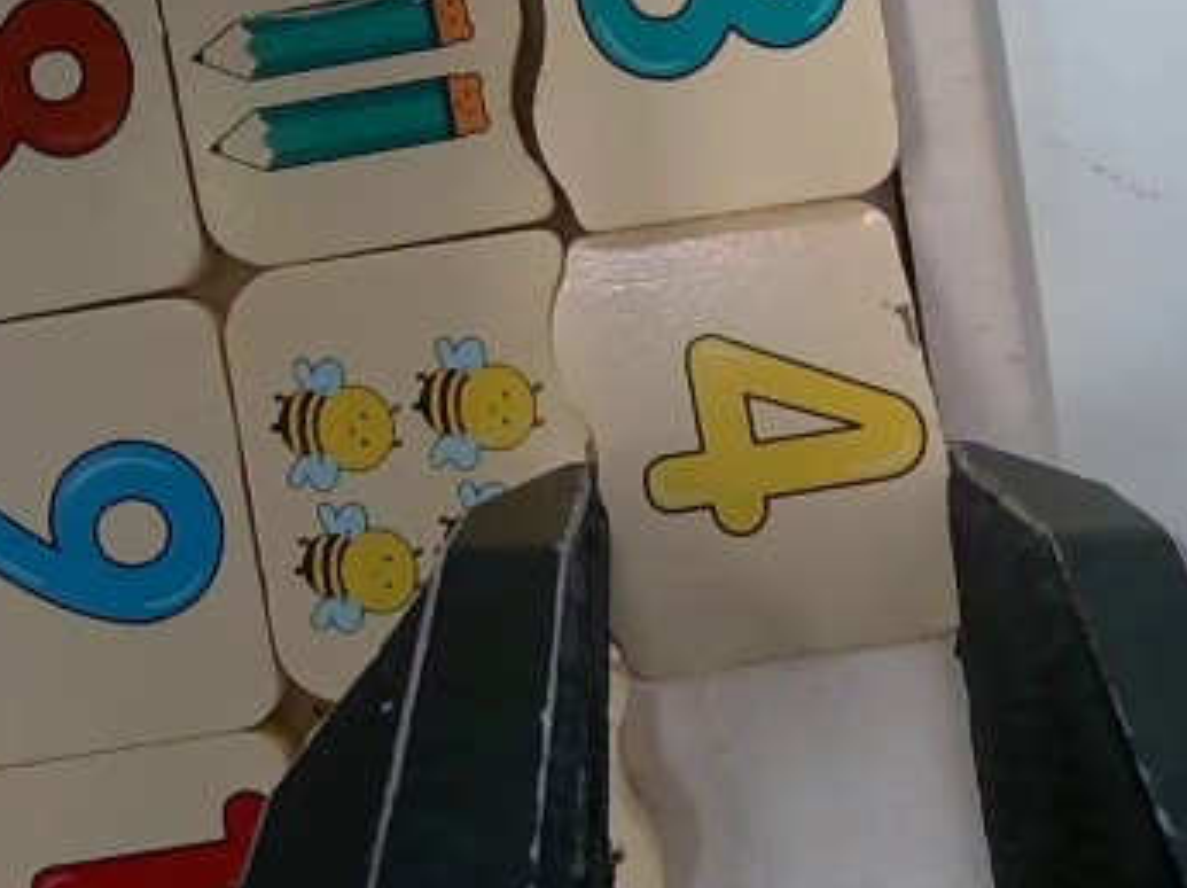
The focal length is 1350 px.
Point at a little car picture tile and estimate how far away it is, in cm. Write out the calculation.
Position in the image: (400, 390)
Edges: (253, 492), (582, 441)
Apparent size = sqrt((582 - 253)^2 + (492 - 441)^2) = 333 px
Real size: about 2.6 cm
Depth = focal length * real size / apparent size = 1350 * 2.6 / 333 = 10.5 cm
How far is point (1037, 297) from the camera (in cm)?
10.8
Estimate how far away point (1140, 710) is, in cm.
6.7
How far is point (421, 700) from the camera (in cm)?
7.1
